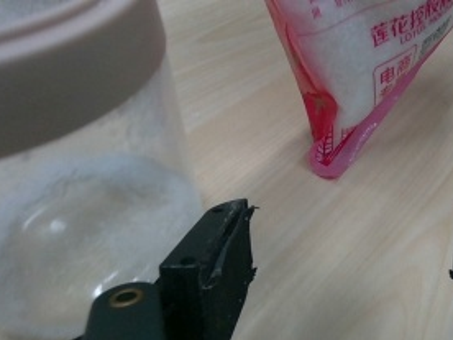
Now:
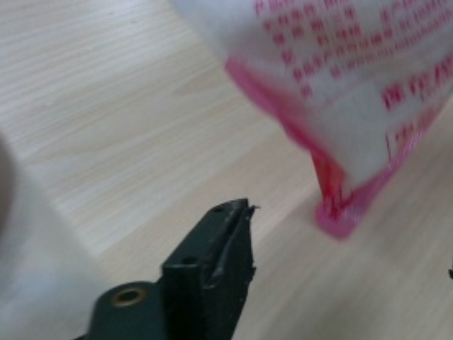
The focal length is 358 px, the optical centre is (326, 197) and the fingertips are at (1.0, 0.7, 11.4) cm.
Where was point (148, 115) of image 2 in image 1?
[177, 57]
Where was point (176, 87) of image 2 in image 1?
[199, 36]
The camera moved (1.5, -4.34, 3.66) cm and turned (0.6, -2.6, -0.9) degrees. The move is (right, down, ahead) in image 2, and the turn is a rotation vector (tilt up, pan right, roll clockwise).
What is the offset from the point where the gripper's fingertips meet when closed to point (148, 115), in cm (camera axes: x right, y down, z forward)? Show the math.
Same point in image 1: (177, 57)
Lens distortion: small
Corrected for the turn = (177, 57) rotated by (-0.6, 2.6, 0.9) degrees = (198, 62)
Parallax in y = 62 − 115 = -53 px
Pixels from centre = 62 − 197 = -135 px
Depth = (focal length × move down − pixels from centre × move ahead) ÷ parallax = (358 × (-4.34) − (-135) × 3.66) ÷ (-53) = (-1553.72 − (-494.1)) ÷ (-53) = -1059.62 ÷ (-53) = 20.0 cm
Right of the camera ≈ -10.1 cm
Down from the camera ≈ -4.6 cm
From the fingertips = (right, down, depth) − fingertips = (-10.1, -4.6, 20.0) − (1.0, 0.7, 11.4) = (-11.1, -5.3, 8.6) cm
Between the fingers? no
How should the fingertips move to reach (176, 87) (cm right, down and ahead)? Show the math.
Same point in image 1: (199, 36)
Lens distortion: small
Corrected for the turn = (199, 36) rotated by (-0.6, 2.6, 0.9) degrees = (220, 41)
Parallax in y = 41 − 87 = -46 px
Pixels from centre = 41 − 197 = -156 px
Depth = (focal length × move down − pixels from centre × move ahead) ÷ parallax = (358 × (-4.34) − (-156) × 3.66) ÷ (-46) = (-1553.72 − (-570.96)) ÷ (-46) = -982.76 ÷ (-46) = 21.4 cm
Right of the camera = (x − centre x) × depth ÷ focal length = (176 − 326) × 21.4 ÷ 358 = -9.0 cm
Down from the camera = (y − centre y) × depth ÷ focal length = (87 − 197) × 21.4 ÷ 358 = -6.6 cm
From the fingertips = (right, down, depth) − fingertips = (-9.0, -6.6, 21.4) − (1.0, 0.7, 11.4) = (-10.0, -7.3, 10.0) cm
Between the fingers? no
